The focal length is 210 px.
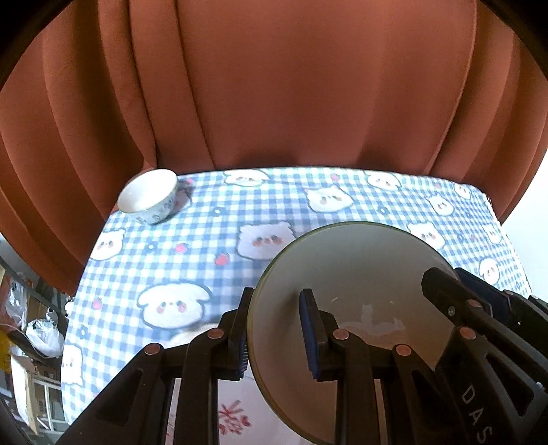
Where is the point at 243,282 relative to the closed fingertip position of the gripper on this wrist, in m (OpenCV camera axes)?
(-0.048, 0.028, 0.172)

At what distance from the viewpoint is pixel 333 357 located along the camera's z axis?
0.225ft

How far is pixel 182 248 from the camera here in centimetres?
33.7

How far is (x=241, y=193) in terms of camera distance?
0.426m

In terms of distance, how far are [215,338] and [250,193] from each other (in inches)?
14.92

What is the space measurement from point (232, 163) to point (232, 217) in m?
0.165

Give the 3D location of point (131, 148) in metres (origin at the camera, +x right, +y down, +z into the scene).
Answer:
(-0.382, -0.242, 0.422)

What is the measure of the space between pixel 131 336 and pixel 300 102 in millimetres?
504

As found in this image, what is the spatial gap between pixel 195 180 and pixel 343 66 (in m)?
0.402

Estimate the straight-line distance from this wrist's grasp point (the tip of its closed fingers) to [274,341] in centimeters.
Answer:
3.8

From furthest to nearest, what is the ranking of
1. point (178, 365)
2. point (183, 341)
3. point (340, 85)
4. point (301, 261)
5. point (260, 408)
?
1. point (340, 85)
2. point (183, 341)
3. point (260, 408)
4. point (301, 261)
5. point (178, 365)

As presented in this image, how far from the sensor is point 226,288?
0.296 meters

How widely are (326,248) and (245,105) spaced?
14.03 inches

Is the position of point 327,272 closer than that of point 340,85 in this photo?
Yes

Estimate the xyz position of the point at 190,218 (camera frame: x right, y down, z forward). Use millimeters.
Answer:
(-163, -39, 380)

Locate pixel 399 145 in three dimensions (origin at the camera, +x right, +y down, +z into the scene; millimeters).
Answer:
(312, -238, 428)

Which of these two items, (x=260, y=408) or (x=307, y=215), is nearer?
(x=260, y=408)

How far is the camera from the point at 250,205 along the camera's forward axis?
403mm

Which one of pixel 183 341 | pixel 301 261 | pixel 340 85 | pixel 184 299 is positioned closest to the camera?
pixel 301 261

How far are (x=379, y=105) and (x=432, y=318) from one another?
43.7cm

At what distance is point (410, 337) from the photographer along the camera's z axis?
0.109m

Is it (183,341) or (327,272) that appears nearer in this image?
(327,272)

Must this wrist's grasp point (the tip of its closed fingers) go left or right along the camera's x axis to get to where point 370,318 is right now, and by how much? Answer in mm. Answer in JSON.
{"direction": "right", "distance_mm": 66}

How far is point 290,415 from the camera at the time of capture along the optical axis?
0.065 m

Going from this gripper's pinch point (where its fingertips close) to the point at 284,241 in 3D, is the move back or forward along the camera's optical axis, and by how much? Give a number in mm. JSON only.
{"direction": "forward", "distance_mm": 221}

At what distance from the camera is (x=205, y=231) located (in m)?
0.360

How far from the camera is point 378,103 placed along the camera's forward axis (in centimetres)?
34.2
